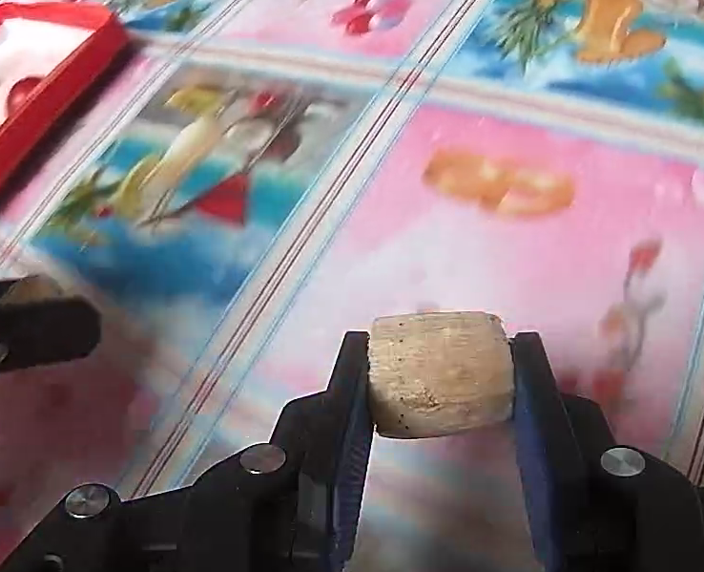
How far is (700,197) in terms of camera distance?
6.73 inches

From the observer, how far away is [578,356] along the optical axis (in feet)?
0.516

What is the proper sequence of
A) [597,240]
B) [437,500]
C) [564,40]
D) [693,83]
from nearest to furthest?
[437,500] < [597,240] < [693,83] < [564,40]

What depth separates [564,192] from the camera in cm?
18.7

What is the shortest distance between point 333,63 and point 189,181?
0.280 feet

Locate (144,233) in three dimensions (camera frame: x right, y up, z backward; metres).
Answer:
(-0.085, 0.019, -0.228)

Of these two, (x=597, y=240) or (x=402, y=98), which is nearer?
(x=597, y=240)

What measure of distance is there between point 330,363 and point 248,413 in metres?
0.030

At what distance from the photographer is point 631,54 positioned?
21.4 centimetres

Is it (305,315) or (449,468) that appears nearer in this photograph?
(449,468)

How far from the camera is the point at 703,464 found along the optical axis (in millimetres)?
131

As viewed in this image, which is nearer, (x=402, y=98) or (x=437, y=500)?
(x=437, y=500)

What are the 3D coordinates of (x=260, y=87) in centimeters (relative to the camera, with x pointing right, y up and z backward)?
(-4.4, 9.0, -26.0)

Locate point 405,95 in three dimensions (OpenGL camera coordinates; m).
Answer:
(0.021, 0.078, -0.231)

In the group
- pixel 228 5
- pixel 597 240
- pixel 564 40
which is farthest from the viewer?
pixel 228 5

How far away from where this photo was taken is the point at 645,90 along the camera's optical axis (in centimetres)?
20.1

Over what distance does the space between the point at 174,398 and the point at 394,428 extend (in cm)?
10.1

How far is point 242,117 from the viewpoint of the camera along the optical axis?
25.1 cm

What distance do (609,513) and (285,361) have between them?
0.409 ft

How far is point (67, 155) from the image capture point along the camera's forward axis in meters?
0.276

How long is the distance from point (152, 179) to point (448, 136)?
5.10 inches

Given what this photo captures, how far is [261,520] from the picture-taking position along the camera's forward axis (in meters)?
0.073

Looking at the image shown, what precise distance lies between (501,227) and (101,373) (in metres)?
0.149
